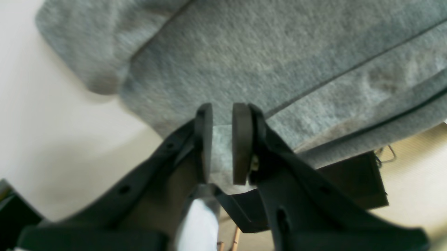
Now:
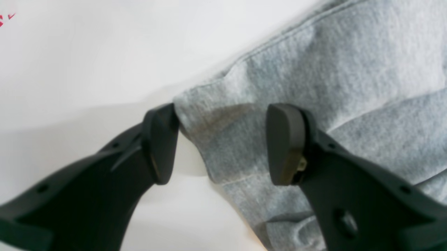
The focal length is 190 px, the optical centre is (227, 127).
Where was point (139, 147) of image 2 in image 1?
on the gripper
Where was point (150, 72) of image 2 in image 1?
out of view
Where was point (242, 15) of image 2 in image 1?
out of view
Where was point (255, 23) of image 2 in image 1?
out of view
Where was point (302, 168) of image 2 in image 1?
on the gripper
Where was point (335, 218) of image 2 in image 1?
on the gripper
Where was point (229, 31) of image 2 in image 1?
out of view
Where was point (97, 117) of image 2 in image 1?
out of view
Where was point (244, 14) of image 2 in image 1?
out of view
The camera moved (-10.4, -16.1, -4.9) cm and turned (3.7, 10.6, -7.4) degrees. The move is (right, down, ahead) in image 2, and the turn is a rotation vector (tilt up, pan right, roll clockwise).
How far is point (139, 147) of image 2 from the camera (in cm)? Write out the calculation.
Same point in image 1: it moves with the camera, so can't triangulate
Depth by eye ≈ 7.7 cm
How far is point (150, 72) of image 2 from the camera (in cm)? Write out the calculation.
Same point in image 1: out of view, so can't triangulate
Depth by eye ≈ 12.4 cm
